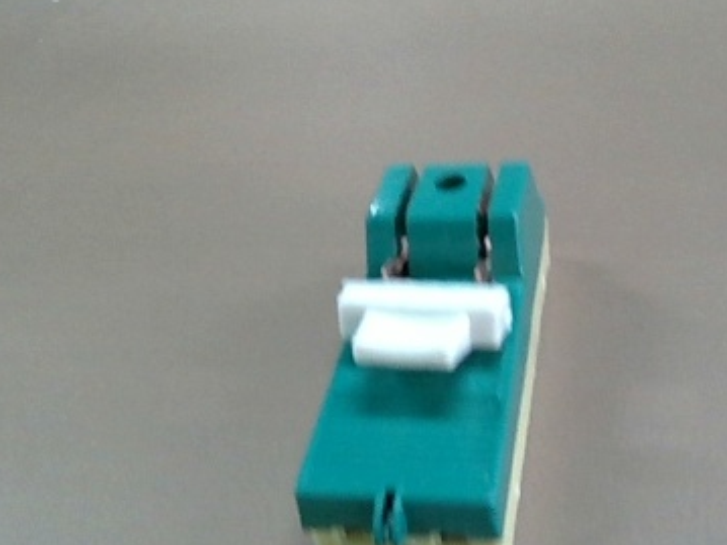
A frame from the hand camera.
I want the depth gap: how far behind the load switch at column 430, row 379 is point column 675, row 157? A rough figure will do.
109 millimeters
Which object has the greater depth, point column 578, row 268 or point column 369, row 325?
point column 578, row 268
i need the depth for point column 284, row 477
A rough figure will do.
203 millimeters
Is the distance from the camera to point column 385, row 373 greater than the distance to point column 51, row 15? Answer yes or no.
no
